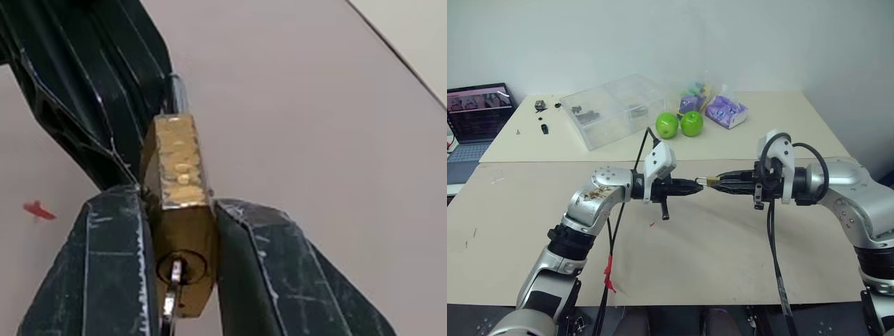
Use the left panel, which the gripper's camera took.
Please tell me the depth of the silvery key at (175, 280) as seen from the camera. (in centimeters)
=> 9.7 centimeters
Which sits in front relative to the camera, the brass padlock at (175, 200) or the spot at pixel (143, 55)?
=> the brass padlock at (175, 200)
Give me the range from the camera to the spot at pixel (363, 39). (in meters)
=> 0.369 meters
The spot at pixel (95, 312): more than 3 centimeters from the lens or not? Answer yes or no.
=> yes
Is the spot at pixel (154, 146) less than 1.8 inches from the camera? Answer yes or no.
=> no
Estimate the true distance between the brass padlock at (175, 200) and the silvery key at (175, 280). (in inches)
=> 0.5 inches
